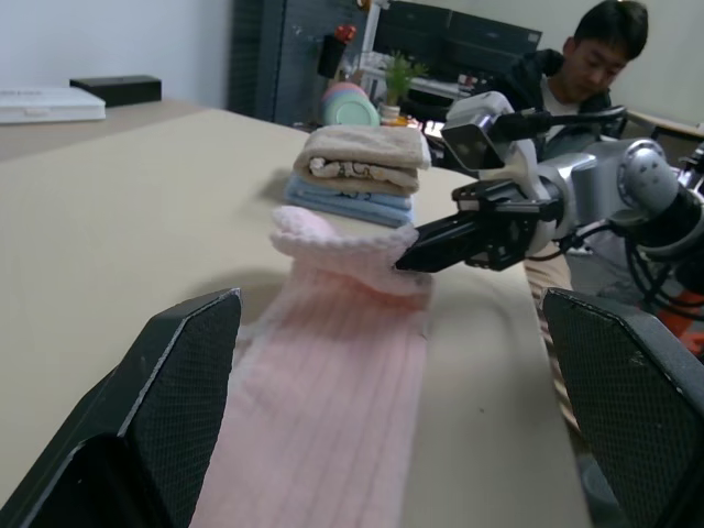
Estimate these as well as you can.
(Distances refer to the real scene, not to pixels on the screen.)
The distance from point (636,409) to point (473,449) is 21.0 centimetres.
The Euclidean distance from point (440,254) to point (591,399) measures 24.0 centimetres.
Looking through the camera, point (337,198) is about 52.9 centimetres away.
